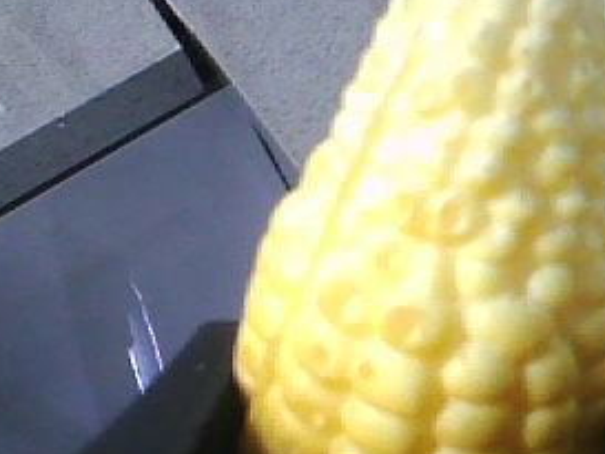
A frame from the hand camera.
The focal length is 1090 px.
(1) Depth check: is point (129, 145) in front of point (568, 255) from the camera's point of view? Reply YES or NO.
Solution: NO
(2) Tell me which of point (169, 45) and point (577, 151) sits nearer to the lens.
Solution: Point (577, 151)
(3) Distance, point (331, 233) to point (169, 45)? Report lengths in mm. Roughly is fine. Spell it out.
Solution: Six hundred sixty-three millimetres
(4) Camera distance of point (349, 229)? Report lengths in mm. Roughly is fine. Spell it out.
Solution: Ninety-four millimetres
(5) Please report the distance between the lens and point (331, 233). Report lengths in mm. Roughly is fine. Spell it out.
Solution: Ninety-five millimetres
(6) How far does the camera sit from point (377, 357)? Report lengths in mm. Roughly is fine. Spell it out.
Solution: Ninety-two millimetres
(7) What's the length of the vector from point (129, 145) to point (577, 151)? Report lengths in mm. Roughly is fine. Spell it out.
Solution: Six hundred sixty-seven millimetres
